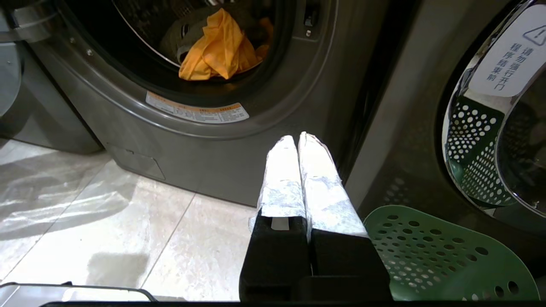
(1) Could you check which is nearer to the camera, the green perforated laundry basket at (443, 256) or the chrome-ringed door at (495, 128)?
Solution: The chrome-ringed door.
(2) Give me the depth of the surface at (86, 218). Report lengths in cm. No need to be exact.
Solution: 79 centimeters.
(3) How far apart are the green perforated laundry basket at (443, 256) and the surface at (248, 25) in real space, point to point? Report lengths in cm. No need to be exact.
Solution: 65 centimeters.
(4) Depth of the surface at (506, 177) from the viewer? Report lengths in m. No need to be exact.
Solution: 0.42 meters.
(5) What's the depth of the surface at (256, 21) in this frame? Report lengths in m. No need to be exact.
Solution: 0.67 meters.
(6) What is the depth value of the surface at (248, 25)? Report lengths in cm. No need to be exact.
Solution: 64 centimeters.
